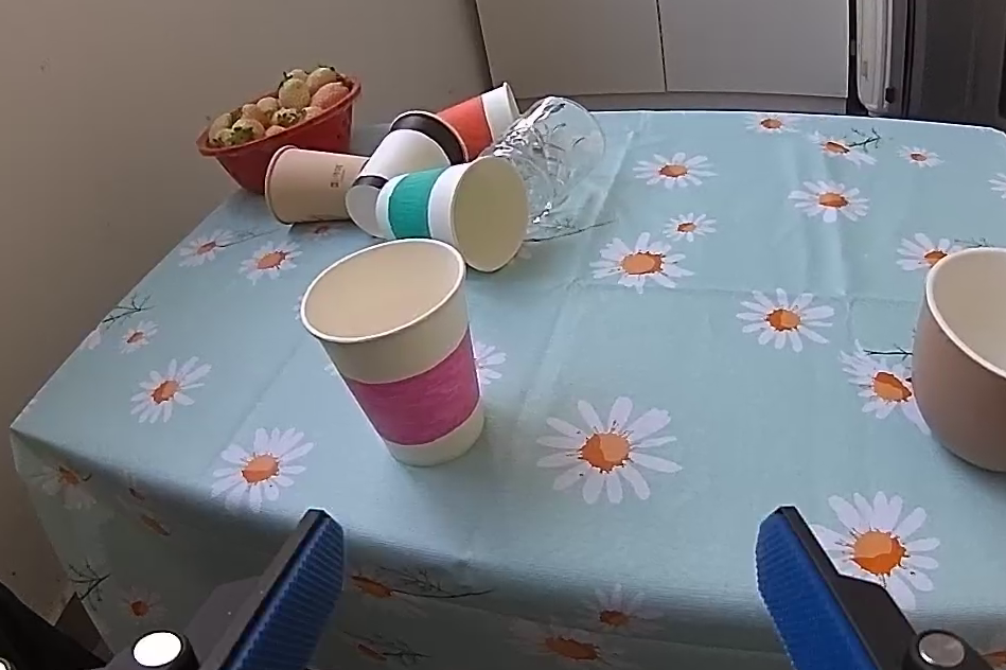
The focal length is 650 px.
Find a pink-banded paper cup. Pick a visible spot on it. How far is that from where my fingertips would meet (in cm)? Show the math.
Where the fingertips would meet: at (551, 533), depth ≈ 12.9 cm
Pink-banded paper cup: at (403, 340), depth ≈ 25.6 cm
Ahead = object depth − fingertip depth = 25.6 − 12.9 = 12.7 cm
Right of the fingertips ≈ -5.8 cm
Down from the fingertips ≈ -4.2 cm
Total distance = √(ahead² + right² + down²) = √(12.7² + (-5.8)² + (-4.2)²) = 14.6 cm
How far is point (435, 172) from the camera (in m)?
0.426
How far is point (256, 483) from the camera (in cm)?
32.2
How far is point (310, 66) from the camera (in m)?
1.102
